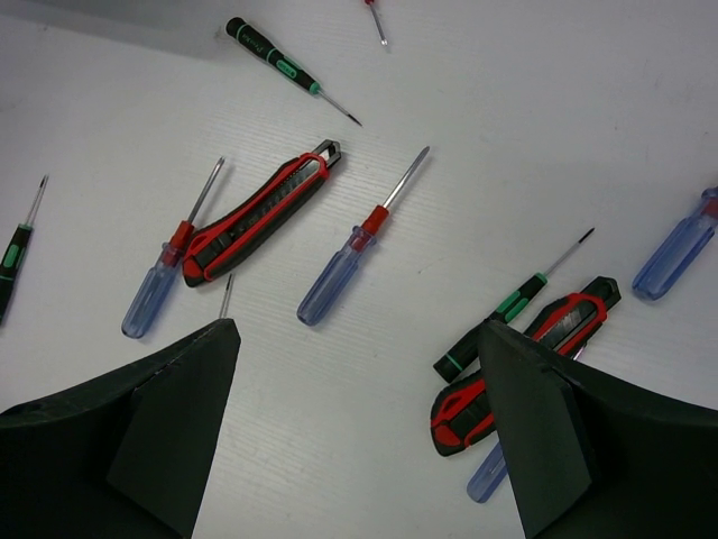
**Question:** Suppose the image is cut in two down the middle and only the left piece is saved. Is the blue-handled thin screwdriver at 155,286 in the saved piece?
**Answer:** Yes.

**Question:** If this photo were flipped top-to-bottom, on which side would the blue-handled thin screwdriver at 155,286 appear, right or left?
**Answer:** Left.

